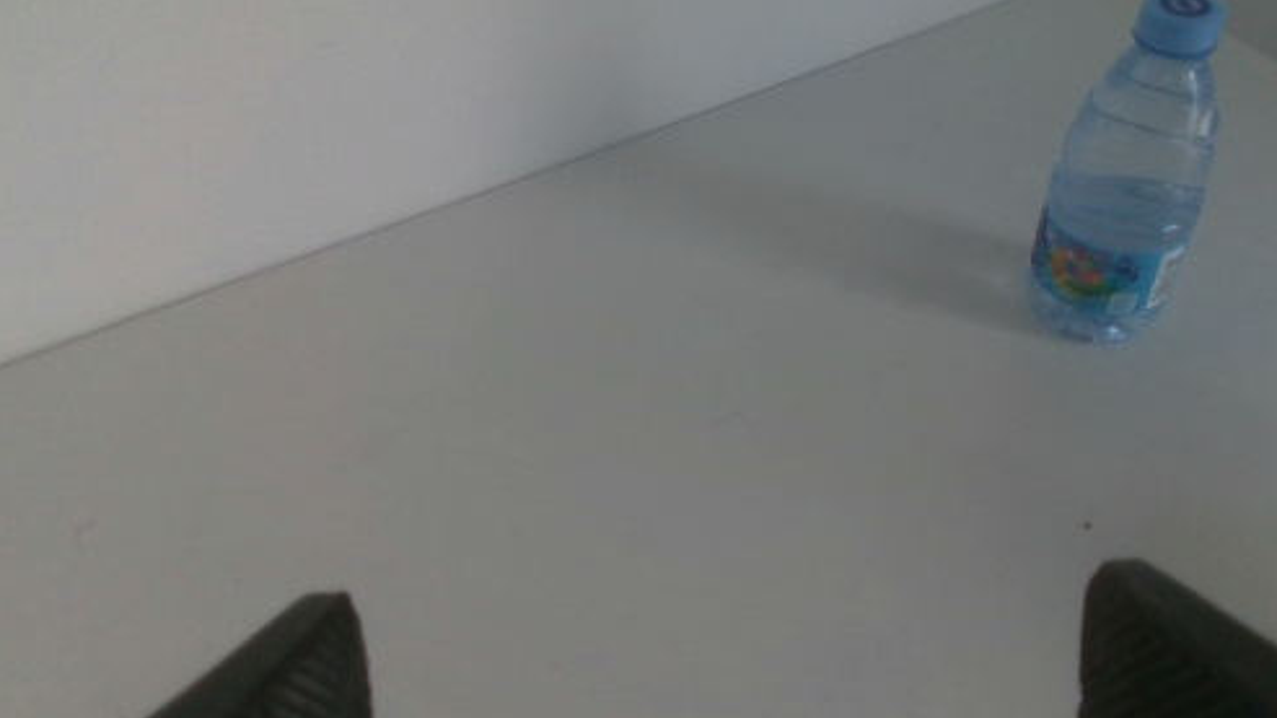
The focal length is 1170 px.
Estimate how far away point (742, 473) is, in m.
0.51
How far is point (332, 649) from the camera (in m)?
0.10
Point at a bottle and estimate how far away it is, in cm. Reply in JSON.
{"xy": [1133, 164], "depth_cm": 48.8}
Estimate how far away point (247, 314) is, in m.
0.58
